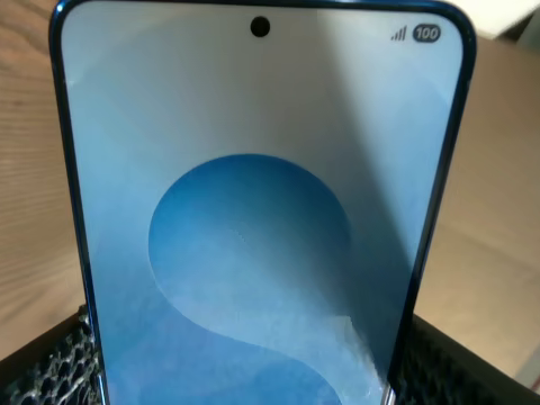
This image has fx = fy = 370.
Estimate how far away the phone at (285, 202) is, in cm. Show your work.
Real size ≈ 7.6 cm
Opposite edges: (72, 202), (438, 202)
Size in the image = 438 − 72 = 366 px
Depth = focal length × real size ÷ size in the image = 370 × 7.6 ÷ 366 = 7.7 cm
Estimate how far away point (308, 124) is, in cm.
7.1
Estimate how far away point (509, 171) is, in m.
0.803
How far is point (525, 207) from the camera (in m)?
0.801
